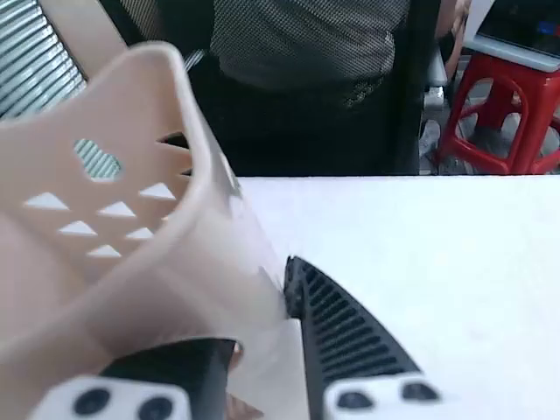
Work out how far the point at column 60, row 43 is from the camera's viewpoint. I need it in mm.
The depth is 924 mm.
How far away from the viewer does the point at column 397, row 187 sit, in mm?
Approximately 350 mm.
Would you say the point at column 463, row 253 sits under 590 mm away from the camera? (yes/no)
Yes
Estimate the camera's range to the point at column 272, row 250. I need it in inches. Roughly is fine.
Estimated at 12 in.
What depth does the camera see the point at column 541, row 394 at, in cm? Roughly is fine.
Estimated at 22 cm.
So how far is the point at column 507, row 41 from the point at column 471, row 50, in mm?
Roughly 96 mm.
